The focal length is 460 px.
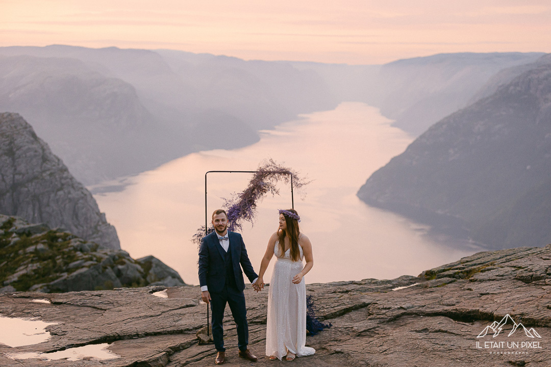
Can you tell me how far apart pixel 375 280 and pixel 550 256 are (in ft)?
17.4

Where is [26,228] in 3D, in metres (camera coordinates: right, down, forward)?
(-13.59, 2.43, 25.19)

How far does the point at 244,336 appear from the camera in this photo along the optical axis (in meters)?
8.17

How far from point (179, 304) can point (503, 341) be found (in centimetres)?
801

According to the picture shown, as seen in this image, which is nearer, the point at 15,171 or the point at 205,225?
the point at 205,225

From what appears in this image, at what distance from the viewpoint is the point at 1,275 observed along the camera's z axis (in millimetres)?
21172

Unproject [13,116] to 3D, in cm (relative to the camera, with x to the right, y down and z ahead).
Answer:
(-3950, -1002, 6950)

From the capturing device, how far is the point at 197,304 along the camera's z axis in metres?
12.7

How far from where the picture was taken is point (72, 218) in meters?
73.4

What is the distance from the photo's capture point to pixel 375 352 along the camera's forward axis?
336 inches

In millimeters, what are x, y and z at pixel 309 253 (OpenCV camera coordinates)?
(603, 1237, 8203)

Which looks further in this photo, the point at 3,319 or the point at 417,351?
the point at 3,319

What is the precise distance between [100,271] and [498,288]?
17.9 meters

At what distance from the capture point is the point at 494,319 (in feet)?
31.5

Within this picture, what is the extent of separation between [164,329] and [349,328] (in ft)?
13.7

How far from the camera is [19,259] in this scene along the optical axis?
74.4 feet

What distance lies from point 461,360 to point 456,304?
3.01 metres

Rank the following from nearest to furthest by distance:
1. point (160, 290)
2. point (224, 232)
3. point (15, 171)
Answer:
point (224, 232) < point (160, 290) < point (15, 171)

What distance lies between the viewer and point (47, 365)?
27.0 feet

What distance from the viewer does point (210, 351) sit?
8.85 meters

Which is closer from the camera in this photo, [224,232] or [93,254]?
[224,232]

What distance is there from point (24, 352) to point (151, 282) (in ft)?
50.0

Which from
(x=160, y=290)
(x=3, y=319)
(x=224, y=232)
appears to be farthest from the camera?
(x=160, y=290)
